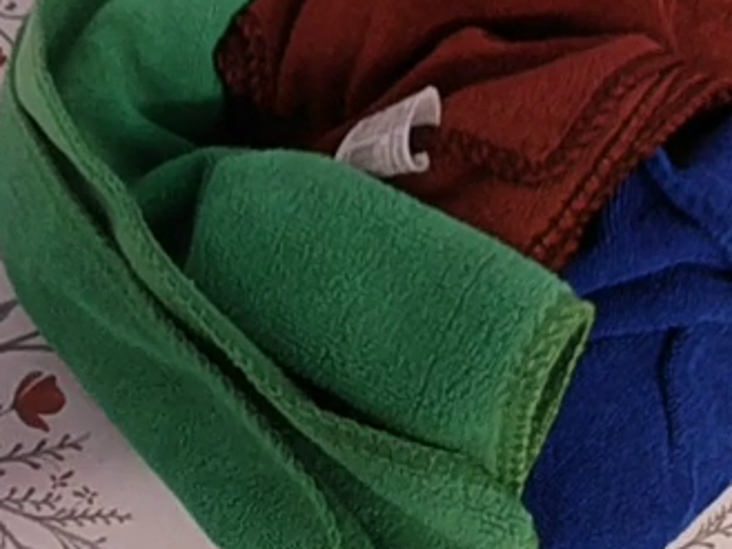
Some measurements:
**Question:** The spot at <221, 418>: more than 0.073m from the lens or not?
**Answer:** yes

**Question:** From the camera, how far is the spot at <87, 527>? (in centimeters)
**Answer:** roughly 18.6cm

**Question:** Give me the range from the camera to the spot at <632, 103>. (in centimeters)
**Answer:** roughly 14.7cm

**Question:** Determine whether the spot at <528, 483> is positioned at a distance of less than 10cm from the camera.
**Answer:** no

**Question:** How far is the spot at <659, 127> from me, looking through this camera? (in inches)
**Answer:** roughly 6.0in

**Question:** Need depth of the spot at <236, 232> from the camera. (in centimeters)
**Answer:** roughly 14.6cm

